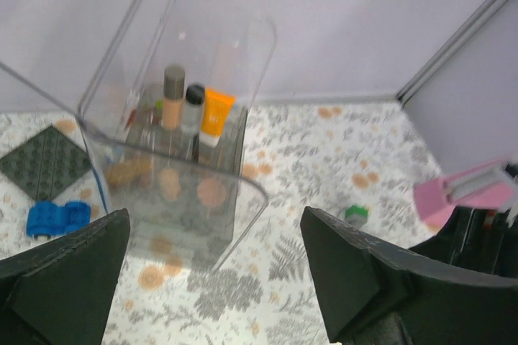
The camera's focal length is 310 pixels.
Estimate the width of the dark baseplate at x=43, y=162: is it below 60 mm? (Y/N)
N
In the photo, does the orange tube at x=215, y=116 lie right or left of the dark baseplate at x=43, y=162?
right
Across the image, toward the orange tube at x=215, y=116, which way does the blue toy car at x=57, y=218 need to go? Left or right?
right
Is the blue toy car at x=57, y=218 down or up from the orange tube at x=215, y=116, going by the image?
down
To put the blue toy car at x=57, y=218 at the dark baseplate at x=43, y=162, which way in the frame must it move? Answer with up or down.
up
